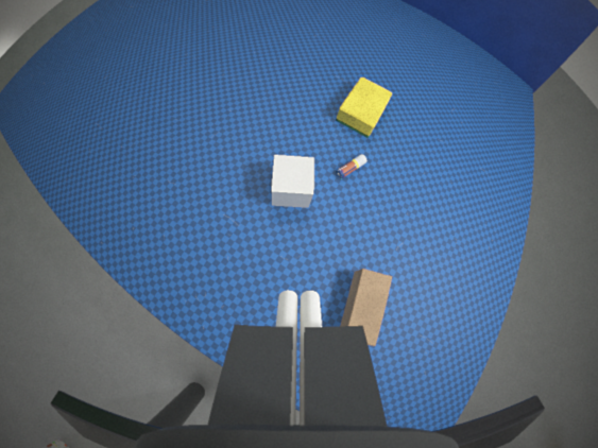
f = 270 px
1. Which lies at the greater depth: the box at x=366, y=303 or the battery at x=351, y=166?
battery
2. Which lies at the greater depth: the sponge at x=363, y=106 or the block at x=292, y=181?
sponge
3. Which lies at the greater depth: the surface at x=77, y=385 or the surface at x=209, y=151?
surface at x=77, y=385
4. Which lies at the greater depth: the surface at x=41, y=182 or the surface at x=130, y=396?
surface at x=130, y=396
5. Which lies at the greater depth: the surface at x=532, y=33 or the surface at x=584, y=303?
surface at x=584, y=303
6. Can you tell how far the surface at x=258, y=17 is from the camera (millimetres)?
490
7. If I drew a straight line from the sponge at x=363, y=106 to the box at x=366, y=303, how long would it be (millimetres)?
289
